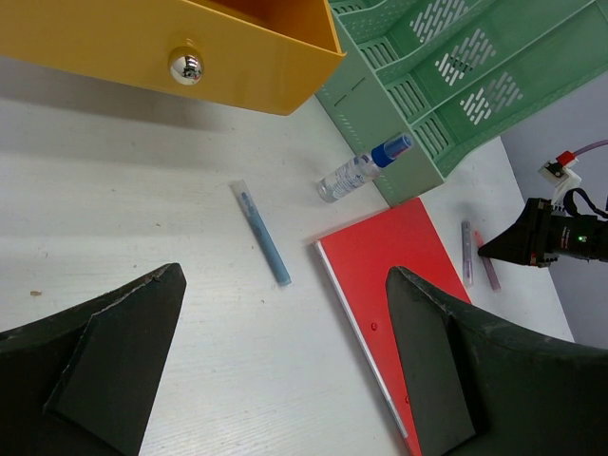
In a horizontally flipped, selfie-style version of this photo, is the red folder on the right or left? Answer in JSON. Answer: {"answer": "left"}
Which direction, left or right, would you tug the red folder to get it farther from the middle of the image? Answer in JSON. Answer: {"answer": "right"}
